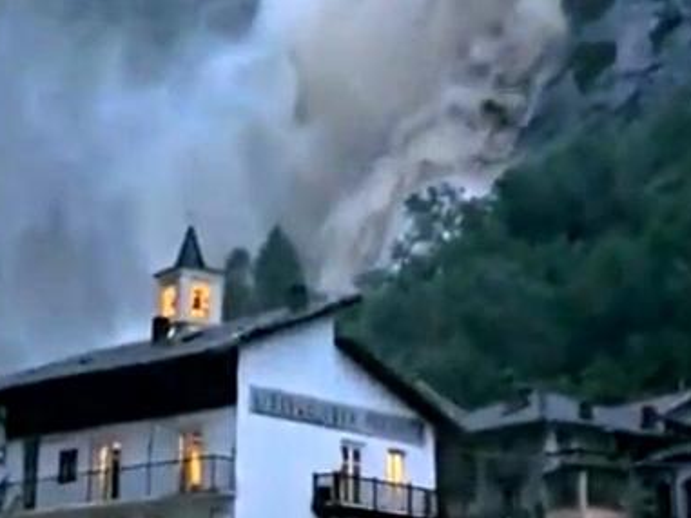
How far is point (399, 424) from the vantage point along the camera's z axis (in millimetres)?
49043

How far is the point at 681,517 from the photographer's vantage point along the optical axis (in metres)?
68.2

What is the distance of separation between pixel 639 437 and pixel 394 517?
25284mm

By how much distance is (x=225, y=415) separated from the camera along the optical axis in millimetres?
44203

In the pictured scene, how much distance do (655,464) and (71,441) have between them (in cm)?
2938

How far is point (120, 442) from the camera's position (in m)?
46.6

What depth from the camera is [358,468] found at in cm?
4724

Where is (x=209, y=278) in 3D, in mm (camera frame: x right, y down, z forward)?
(-4671, 656, 57697)

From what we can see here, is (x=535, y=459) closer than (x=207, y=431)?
No

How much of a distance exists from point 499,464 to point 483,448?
60.5 inches

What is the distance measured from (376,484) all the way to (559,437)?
894 inches

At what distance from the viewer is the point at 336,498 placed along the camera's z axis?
45.3 metres

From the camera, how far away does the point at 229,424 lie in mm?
44086

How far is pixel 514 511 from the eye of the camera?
65208 mm

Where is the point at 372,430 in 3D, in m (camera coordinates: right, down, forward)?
(0.77, 4.86, 47.88)

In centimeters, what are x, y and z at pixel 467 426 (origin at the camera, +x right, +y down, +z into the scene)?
(503, 696, 7023)

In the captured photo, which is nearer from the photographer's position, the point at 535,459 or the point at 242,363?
the point at 242,363

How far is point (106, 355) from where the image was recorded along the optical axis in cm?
5078

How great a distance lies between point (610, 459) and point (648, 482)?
1.88m

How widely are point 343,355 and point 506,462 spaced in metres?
22.5

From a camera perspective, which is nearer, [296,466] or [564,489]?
[296,466]
